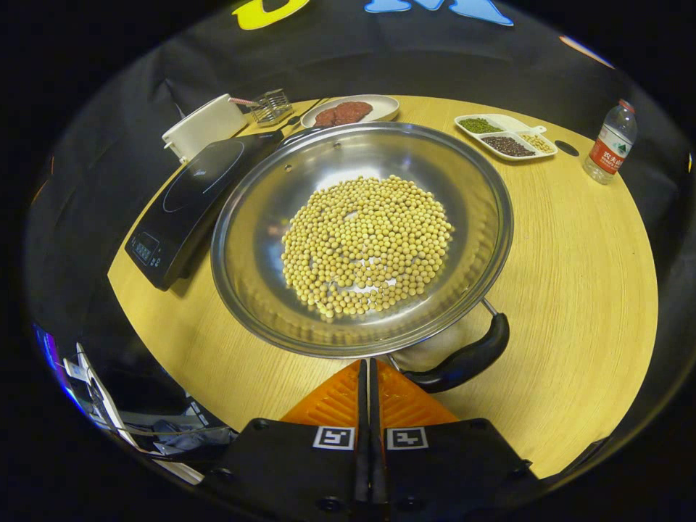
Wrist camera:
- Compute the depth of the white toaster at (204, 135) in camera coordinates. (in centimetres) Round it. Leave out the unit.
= 45
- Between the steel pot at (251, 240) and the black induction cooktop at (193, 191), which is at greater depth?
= black induction cooktop
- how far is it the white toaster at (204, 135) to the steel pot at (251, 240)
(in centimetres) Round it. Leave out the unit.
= 52
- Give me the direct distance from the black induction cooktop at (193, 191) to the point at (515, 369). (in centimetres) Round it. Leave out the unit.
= 51
